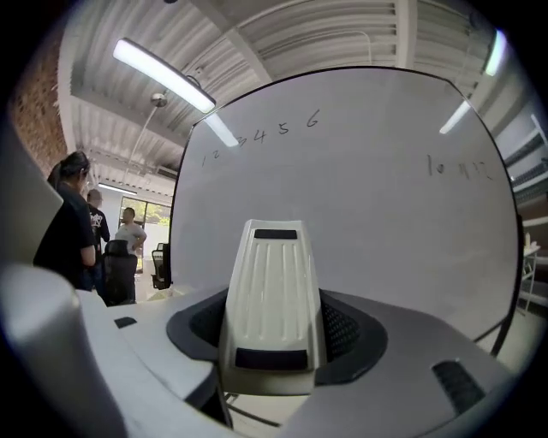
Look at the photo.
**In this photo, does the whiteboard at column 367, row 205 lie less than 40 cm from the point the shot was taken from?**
yep

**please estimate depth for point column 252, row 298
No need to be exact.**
about 7 cm

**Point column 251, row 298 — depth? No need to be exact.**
about 7 cm

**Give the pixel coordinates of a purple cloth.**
not in this picture

